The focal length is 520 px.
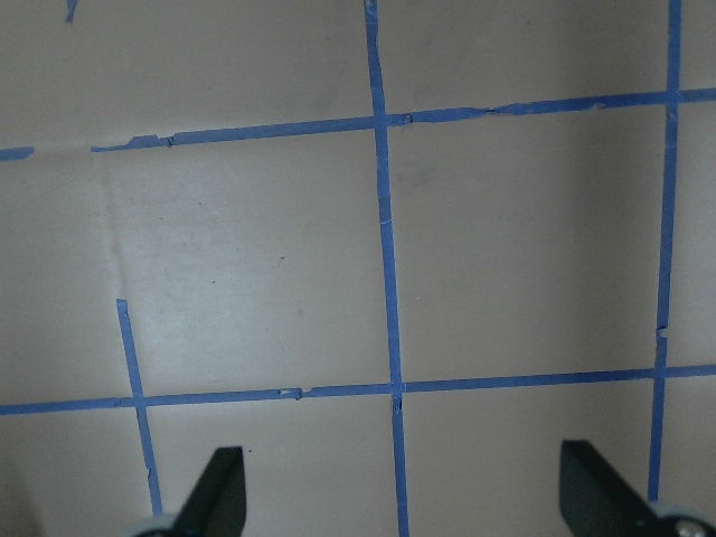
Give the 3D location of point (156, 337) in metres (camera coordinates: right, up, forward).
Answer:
(-0.194, -0.067, 0.482)

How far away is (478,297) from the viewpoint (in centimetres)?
46.1

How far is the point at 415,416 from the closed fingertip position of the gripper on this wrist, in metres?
0.34

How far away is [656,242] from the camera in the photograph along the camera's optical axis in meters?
0.44

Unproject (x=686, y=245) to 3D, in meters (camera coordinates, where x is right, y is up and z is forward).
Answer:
(0.277, 0.017, 0.443)

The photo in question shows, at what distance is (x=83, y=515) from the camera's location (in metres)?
0.53

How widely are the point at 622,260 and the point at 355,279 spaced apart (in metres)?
0.23

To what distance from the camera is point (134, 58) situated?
43.0cm

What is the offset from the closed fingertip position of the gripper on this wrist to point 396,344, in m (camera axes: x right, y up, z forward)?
(0.018, -0.012, 0.314)

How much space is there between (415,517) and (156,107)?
0.45m

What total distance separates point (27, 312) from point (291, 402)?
0.854ft

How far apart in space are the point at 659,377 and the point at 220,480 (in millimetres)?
462

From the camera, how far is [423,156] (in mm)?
437

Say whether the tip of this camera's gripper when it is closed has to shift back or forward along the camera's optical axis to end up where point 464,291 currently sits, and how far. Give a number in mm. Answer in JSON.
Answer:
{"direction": "forward", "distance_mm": 301}

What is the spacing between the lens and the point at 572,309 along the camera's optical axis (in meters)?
0.46

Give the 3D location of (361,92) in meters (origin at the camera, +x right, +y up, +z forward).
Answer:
(-0.002, 0.143, 0.428)

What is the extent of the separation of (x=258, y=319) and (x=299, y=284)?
1.98 inches

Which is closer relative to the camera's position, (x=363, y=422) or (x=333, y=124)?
(x=333, y=124)

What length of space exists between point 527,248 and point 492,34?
0.18m

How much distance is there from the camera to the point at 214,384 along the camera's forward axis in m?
0.49

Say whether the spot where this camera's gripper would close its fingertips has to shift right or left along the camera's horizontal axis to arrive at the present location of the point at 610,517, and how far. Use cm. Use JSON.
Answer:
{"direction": "right", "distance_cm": 4.4}

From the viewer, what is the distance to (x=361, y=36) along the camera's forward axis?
1.374 feet

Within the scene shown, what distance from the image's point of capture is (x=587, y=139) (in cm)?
42.8

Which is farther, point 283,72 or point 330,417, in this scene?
point 330,417
